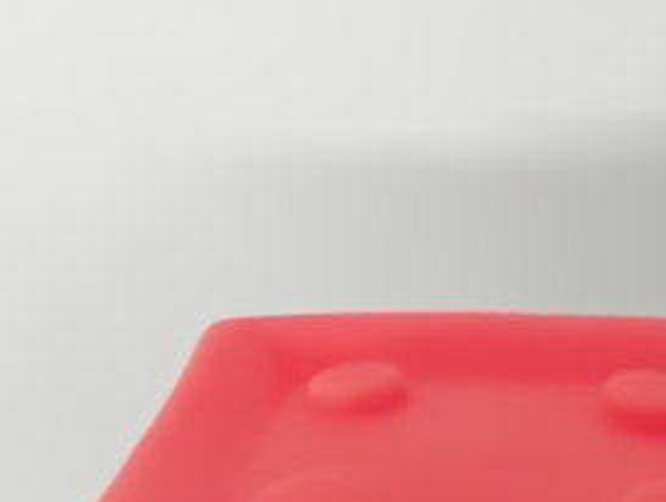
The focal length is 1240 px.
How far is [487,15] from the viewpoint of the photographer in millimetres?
214

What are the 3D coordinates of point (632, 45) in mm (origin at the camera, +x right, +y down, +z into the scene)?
(51, -36, 211)

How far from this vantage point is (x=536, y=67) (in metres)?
0.21

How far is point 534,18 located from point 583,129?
2.1 centimetres

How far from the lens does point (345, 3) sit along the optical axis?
0.714 ft

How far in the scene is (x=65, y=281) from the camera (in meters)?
0.24

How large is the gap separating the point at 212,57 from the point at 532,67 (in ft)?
0.18

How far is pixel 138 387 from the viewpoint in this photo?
0.24 metres

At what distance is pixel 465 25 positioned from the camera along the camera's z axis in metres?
0.21

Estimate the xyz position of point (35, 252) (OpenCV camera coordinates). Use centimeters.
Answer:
(-5.3, 0.1, 23.7)

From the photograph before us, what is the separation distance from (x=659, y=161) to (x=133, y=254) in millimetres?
96

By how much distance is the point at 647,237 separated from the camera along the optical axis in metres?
0.22

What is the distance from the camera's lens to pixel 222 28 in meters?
0.22

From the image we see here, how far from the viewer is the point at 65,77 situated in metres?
0.23

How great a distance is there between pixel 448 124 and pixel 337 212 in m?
0.03

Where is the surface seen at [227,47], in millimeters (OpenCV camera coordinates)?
(-18, -35, 223)

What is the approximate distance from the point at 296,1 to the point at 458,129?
35mm
